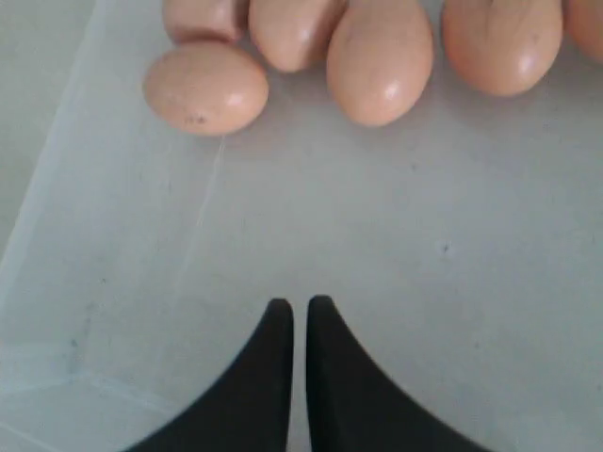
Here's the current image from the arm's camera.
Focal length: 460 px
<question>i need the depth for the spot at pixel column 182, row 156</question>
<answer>0.244 m.</answer>
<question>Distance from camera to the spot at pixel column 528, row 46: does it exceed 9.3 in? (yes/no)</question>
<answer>No.</answer>
